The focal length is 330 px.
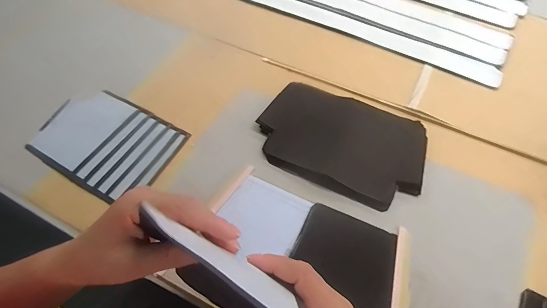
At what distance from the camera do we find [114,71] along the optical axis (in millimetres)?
1005

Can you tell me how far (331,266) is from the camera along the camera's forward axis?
0.479m

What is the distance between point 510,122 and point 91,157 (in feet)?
2.466

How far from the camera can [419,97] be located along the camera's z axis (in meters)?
0.638

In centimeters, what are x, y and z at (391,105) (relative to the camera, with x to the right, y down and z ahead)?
(22.5, -9.3, 63.3)

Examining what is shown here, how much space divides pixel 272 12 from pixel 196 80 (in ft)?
1.060

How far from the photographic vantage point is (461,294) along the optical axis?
1.505 feet

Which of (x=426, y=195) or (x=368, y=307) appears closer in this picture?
(x=368, y=307)

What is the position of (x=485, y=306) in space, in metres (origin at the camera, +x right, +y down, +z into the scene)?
(0.288, 0.207, 0.450)

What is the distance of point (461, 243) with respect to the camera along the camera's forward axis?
0.495 meters

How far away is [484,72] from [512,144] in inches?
6.71

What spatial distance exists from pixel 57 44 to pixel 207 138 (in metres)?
0.659

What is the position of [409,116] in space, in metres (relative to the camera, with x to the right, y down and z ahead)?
(0.251, -0.069, 0.612)

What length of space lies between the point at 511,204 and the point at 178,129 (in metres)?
0.570

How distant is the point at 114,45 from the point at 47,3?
0.177m

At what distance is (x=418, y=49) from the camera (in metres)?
0.732

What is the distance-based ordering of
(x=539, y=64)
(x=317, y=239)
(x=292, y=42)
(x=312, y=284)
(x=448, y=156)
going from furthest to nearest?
(x=292, y=42)
(x=539, y=64)
(x=448, y=156)
(x=317, y=239)
(x=312, y=284)

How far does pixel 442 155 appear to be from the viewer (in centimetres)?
57.4

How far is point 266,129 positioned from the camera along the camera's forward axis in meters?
0.596

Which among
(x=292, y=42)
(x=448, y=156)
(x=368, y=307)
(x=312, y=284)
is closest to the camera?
(x=312, y=284)

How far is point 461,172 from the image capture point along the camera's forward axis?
22.09 inches

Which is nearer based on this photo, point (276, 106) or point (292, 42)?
point (276, 106)

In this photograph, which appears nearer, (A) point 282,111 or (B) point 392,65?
(A) point 282,111
